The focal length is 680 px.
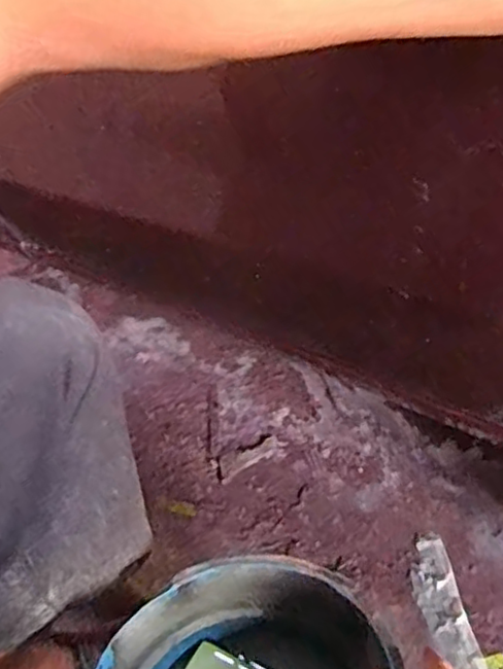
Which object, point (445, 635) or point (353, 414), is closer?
point (445, 635)

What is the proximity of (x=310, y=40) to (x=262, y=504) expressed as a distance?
780mm

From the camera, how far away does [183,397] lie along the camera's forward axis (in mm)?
1111

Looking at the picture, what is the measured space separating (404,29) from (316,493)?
0.787 m

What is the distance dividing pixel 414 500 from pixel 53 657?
518 mm

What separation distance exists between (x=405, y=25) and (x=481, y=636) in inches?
30.42

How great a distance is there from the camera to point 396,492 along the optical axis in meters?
0.971

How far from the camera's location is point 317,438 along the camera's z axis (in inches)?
41.06

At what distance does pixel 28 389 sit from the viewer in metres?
0.470

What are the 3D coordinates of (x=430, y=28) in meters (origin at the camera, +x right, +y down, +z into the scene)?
(0.072, -0.122, 0.269)

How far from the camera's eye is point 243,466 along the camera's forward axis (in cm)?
100.3

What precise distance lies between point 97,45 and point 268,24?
61mm

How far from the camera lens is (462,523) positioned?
0.925 meters

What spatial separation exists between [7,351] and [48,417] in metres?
0.056

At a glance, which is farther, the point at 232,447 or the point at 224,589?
the point at 232,447

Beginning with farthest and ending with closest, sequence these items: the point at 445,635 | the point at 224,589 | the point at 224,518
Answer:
1. the point at 224,518
2. the point at 445,635
3. the point at 224,589

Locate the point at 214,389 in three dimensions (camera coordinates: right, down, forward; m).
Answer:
(-0.057, 0.094, 1.126)

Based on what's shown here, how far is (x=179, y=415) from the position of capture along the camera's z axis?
1.082m

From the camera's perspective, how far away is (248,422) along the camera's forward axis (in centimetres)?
106.5

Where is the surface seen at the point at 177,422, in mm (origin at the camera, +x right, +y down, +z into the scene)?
(-111, 140, 1070)

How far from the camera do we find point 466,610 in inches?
32.77

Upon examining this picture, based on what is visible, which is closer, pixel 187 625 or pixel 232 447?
pixel 187 625

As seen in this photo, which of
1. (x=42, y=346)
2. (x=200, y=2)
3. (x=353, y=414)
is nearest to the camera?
(x=200, y=2)
